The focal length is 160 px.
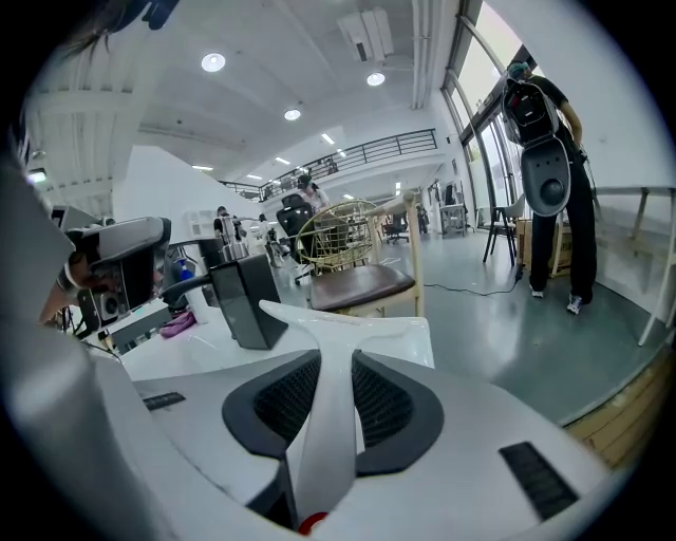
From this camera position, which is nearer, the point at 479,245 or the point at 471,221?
the point at 479,245

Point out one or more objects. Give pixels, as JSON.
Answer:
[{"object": "white squeegee", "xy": [327, 392]}]

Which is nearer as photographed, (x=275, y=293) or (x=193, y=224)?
(x=275, y=293)

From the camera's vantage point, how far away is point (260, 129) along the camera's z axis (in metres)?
4.572

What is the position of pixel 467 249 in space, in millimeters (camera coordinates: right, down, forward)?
(2137, -314, 2208)

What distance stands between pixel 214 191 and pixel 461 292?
511.3 centimetres

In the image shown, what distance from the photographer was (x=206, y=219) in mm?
2922

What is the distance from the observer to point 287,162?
5.827m

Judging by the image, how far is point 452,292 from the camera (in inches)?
45.27

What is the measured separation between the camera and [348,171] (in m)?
5.276

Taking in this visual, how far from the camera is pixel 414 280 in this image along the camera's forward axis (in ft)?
1.547

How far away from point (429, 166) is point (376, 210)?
19.338ft

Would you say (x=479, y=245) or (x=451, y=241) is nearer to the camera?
(x=479, y=245)

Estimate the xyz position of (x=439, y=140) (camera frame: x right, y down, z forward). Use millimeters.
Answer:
(3289, -4185, 3790)

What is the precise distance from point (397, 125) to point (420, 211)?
3279 millimetres

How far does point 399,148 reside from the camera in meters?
4.528

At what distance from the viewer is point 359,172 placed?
5223 millimetres

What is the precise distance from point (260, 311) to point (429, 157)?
20.989ft
